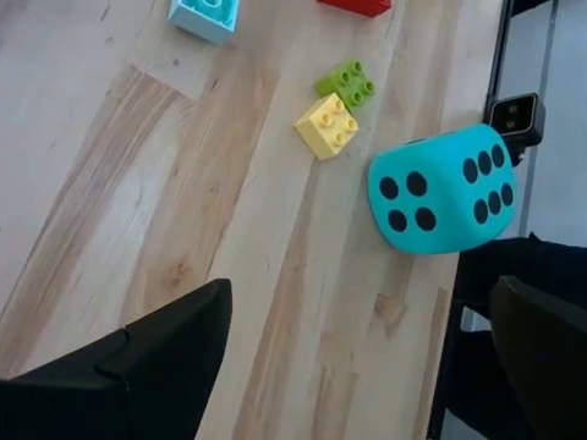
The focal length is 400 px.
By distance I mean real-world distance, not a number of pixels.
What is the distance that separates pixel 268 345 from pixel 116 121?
157 millimetres

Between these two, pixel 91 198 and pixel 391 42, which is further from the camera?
pixel 391 42

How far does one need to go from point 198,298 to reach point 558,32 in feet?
10.66

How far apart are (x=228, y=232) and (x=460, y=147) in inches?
6.26

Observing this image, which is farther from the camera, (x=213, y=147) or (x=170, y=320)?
(x=213, y=147)

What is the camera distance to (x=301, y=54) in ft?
0.93

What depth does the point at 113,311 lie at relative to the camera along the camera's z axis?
0.681ft

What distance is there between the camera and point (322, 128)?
26.3 cm

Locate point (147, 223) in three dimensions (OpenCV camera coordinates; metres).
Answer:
(-0.078, 0.002, 0.219)

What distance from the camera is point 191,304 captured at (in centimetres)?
8.8

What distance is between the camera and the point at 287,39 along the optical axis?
0.28m

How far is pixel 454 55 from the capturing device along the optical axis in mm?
387

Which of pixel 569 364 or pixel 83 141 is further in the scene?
pixel 83 141

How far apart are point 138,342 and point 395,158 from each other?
0.24 metres

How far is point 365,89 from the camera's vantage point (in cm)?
28.3

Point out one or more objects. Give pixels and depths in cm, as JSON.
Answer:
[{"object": "teal die", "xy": [443, 187], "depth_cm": 24.9}]

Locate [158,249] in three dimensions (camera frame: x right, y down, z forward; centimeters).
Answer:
(-7.3, 1.6, 22.1)

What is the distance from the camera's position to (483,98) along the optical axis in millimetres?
412
